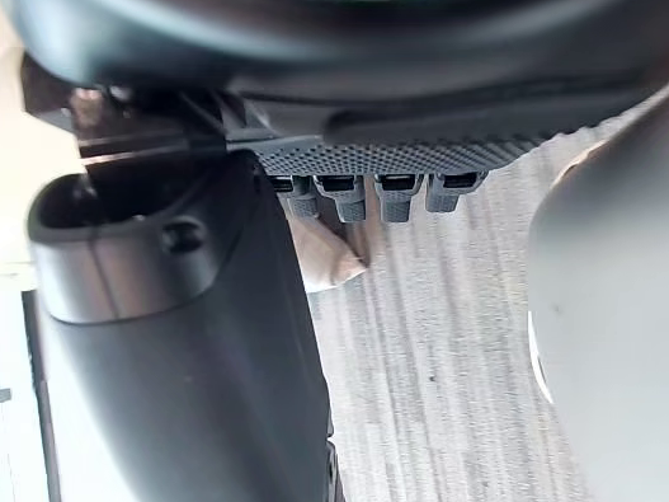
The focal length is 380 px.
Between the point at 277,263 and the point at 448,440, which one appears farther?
the point at 448,440

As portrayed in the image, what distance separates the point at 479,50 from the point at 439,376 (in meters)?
0.69

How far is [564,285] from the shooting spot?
69 millimetres

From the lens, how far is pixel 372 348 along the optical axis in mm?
758

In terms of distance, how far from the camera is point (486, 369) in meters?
0.62

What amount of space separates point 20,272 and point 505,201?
1.15m

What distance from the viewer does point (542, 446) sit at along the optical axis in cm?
55.7

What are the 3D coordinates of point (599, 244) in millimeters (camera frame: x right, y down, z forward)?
(45, -1, 62)

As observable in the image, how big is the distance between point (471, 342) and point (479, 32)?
0.66 meters

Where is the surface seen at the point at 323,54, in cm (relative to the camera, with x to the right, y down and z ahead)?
(-0.1, -2.2, 4.5)

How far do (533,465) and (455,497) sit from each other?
0.517 feet

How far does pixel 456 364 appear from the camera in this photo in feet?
2.13

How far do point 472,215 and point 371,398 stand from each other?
1.337 feet

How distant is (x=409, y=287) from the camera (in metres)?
0.71

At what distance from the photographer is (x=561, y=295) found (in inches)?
2.74

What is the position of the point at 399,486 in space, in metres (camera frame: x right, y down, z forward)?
(0.125, 0.452, 0.704)

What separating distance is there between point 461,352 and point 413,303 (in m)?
0.12

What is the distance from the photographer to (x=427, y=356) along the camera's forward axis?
686 mm

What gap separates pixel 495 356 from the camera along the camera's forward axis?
609 mm

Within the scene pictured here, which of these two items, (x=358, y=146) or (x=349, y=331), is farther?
(x=349, y=331)

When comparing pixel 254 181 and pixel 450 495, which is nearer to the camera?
pixel 254 181
